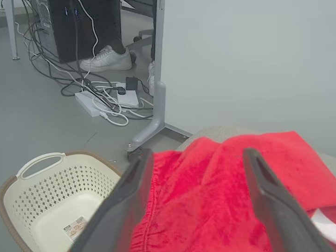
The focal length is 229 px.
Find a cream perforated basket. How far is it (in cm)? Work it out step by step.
Location: (6, 194)
Edge pixels: (17, 243), (83, 152)
Apparent size = √((83 - 17)² + (243 - 152)²) = 112 px
Real size ≈ 26.0 cm
Depth = focal length · real size / apparent size = 229 · 26.0 / 112 = 53.2 cm
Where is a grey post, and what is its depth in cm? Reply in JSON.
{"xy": [159, 78], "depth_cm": 80.8}
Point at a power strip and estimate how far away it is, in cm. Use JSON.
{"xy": [127, 98], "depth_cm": 112.9}
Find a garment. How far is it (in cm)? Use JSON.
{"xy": [202, 223], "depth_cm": 16.7}
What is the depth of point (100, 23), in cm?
132.6
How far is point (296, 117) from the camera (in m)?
0.656
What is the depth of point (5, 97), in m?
1.037
